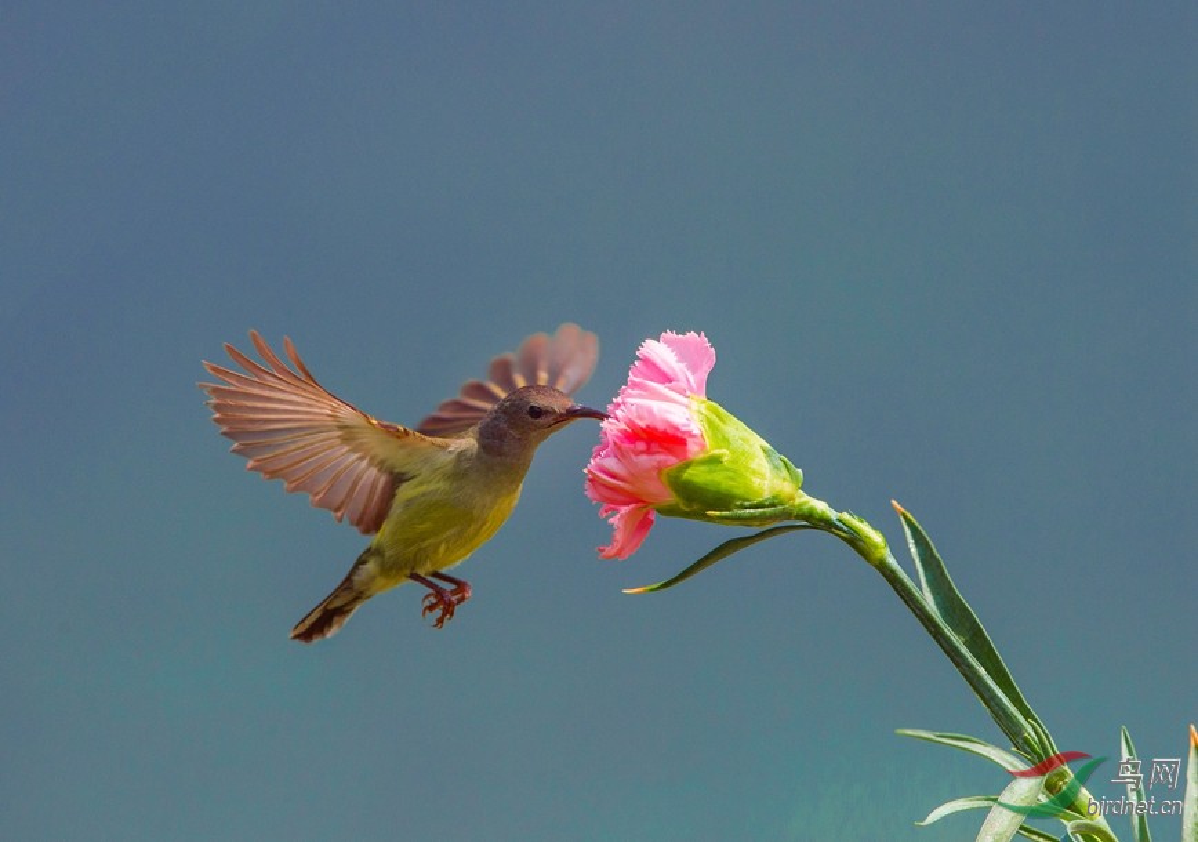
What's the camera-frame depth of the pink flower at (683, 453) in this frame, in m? 0.398 m
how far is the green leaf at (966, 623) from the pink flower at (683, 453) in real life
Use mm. 72 mm
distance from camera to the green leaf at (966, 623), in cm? 37.9 cm
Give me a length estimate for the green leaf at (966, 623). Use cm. 6.4 cm
